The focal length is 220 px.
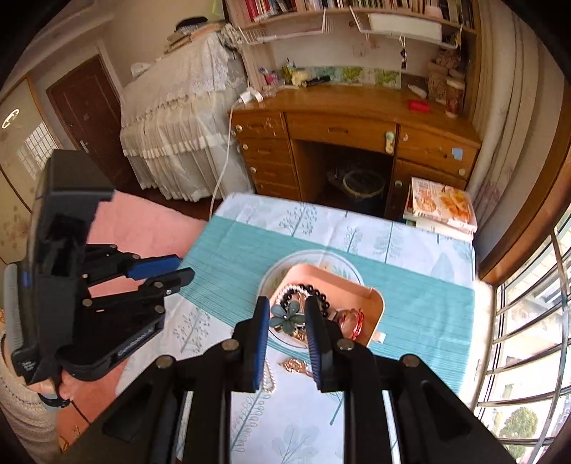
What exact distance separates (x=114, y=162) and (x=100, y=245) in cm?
320.1

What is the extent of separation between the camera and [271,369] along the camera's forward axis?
32.9 cm

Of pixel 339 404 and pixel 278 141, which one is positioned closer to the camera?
pixel 339 404

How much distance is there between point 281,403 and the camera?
0.953 feet

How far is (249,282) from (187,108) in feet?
3.800

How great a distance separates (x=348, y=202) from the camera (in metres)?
1.244

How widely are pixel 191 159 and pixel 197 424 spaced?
1.542 meters

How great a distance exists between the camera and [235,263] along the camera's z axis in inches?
18.59

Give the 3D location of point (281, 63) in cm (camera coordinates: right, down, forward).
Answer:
(-3.5, -116.8, 103.7)

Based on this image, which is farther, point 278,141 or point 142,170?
point 142,170

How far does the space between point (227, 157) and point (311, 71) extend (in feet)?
2.553

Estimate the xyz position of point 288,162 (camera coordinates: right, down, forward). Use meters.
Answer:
(0.009, -0.443, 1.104)

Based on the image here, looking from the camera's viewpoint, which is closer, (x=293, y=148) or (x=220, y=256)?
(x=220, y=256)

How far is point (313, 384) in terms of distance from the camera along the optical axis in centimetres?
30.2

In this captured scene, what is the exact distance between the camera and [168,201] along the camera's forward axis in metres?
1.800

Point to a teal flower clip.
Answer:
[287,316]

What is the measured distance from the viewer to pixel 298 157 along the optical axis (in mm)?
1080

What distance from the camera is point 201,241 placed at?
53.2cm
